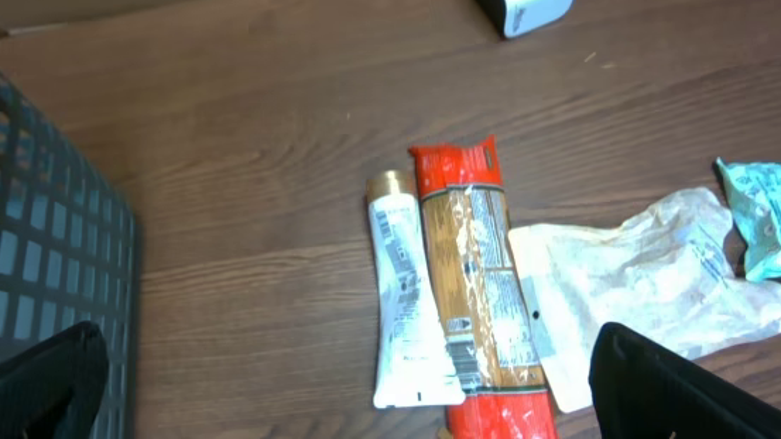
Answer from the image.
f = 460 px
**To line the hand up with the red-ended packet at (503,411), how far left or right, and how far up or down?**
right: 133 mm; down: 258 mm

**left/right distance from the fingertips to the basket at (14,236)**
left: 203 mm

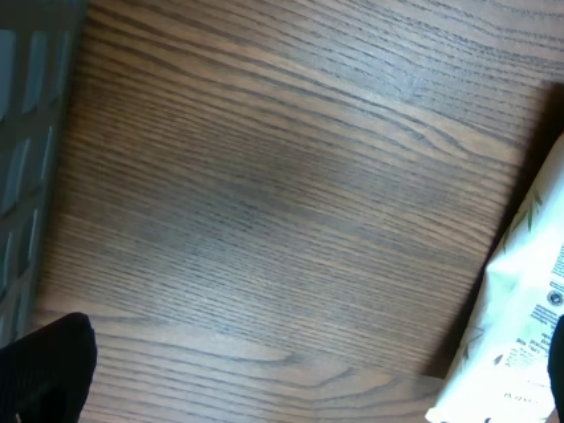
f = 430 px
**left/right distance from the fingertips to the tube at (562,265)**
right: 137 mm

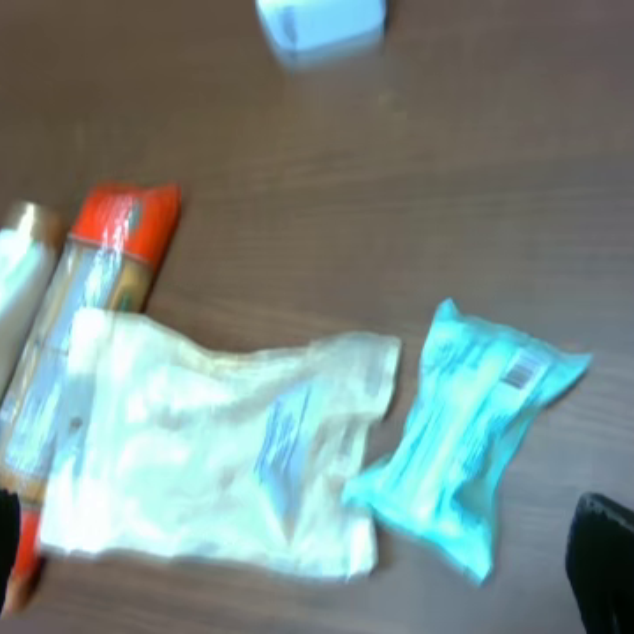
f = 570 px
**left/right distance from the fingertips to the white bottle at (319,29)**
right: 20 mm

